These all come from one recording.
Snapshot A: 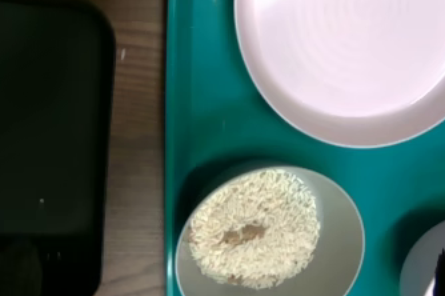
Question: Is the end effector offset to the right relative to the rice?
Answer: no

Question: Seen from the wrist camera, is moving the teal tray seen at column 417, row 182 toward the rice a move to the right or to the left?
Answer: left

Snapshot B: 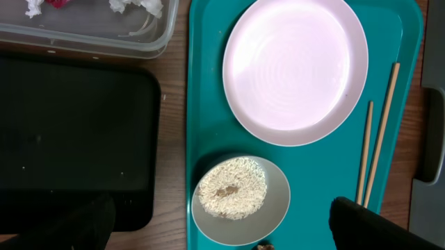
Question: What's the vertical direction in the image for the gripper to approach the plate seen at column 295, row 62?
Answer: up

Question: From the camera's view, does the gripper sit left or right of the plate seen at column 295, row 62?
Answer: left

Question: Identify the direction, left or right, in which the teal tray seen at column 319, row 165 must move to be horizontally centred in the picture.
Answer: left

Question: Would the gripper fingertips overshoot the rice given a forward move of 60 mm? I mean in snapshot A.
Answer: no

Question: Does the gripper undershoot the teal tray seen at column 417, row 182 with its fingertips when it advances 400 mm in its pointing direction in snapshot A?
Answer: no

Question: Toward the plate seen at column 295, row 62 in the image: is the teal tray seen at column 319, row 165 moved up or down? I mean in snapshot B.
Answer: up

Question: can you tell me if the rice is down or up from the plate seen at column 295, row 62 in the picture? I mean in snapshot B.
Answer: down

